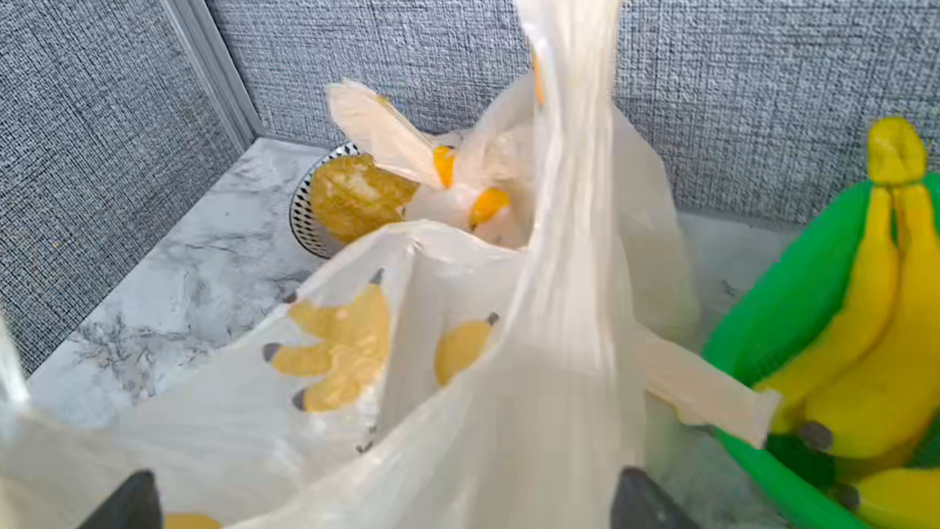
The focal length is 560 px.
Relative to my fingers, the yellow bananas at (889, 343) is on my right.
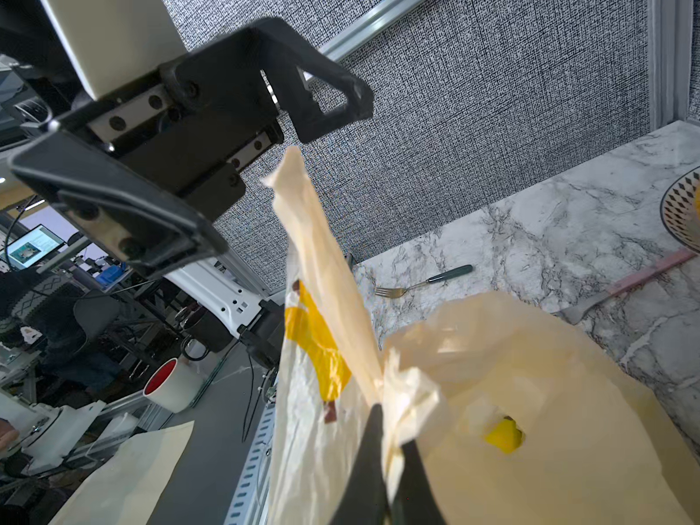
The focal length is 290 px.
Relative to my fingers, the pink-handled utensil at (634, 280) is on my right.
